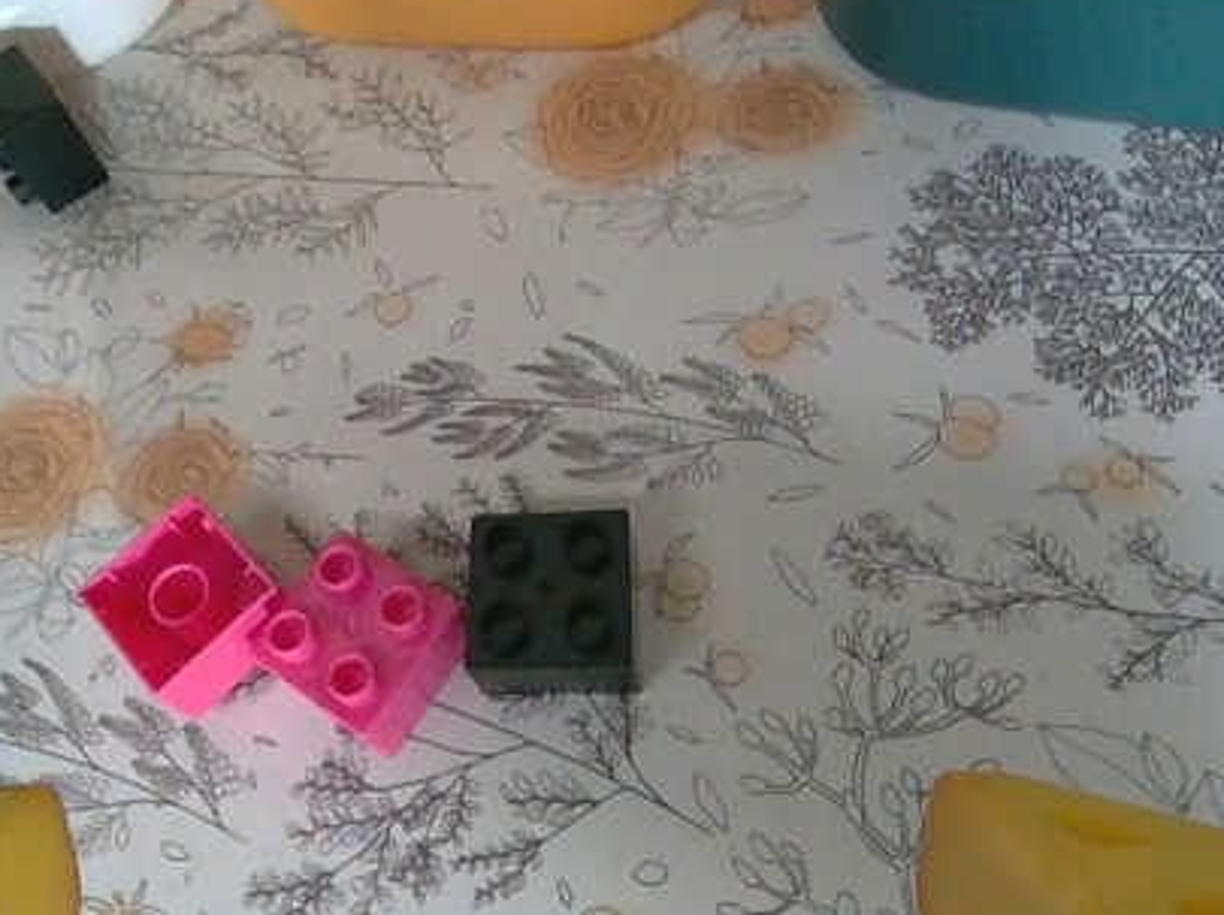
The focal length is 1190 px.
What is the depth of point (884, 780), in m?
0.22
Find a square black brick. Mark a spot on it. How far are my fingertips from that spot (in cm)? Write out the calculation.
Where the fingertips would meet: pixel (498, 841), depth ≈ 9.3 cm
Square black brick: pixel (548, 596), depth ≈ 22.7 cm
Ahead = object depth - fingertip depth = 22.7 - 9.3 = 13.4 cm
Right of the fingertips ≈ 1.1 cm
Down from the fingertips ≈ 0.4 cm
Total distance = √(ahead² + right² + down²) = √(13.4² + 1.1² + 0.4²) = 13.5 cm
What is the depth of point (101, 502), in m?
0.28
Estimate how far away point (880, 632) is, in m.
0.23
